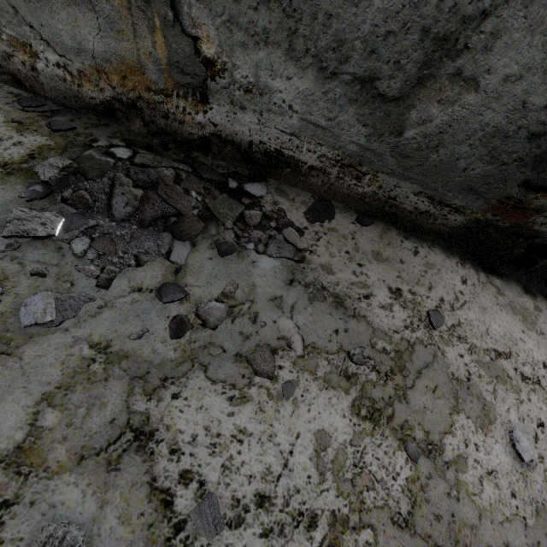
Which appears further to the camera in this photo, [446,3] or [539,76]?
[539,76]

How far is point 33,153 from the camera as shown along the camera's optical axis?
212 centimetres

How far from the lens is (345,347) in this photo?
76.0 inches

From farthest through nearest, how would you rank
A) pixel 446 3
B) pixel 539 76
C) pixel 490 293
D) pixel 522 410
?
pixel 490 293 > pixel 522 410 > pixel 539 76 > pixel 446 3

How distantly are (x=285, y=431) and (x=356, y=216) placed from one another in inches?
79.1

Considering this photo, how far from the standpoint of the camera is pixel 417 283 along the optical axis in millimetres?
2455

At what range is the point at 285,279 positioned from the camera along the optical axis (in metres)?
2.11

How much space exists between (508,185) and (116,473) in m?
3.34

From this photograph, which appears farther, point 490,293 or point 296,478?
point 490,293

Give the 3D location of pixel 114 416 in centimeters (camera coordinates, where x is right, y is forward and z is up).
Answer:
(-81, 139, -73)

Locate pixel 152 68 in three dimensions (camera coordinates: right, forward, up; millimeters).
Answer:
(-931, 2105, 1576)

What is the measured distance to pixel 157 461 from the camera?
1.34 metres

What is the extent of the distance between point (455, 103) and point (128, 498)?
9.87ft

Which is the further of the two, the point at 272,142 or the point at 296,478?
the point at 272,142

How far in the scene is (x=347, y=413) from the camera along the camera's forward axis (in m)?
1.69

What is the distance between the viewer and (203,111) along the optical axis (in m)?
2.29

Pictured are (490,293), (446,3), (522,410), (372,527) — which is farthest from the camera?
(490,293)

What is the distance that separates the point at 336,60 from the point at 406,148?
33.9 inches

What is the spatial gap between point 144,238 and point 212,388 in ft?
3.74

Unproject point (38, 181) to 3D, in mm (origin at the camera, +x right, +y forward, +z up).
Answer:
(-1724, 2002, 673)

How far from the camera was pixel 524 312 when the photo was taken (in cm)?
262

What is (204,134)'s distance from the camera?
246 centimetres

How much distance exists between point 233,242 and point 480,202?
7.34 feet
